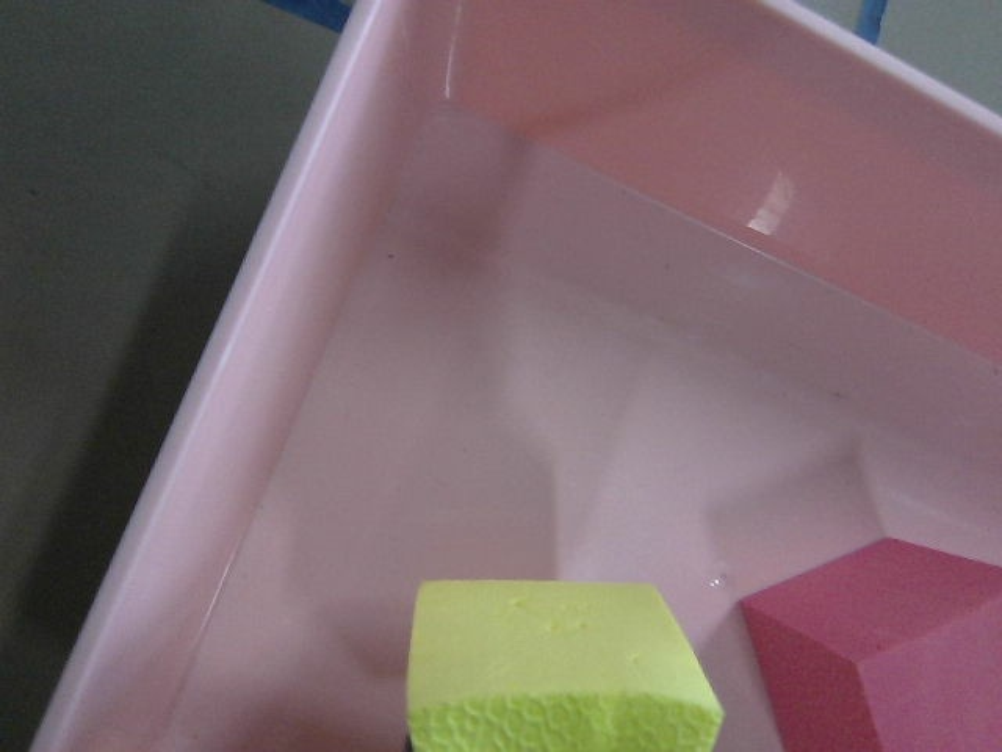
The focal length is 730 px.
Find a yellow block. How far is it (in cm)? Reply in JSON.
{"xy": [556, 666], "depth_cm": 15.0}
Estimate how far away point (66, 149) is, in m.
0.219
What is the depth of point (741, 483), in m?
0.253
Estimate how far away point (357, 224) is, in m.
0.214
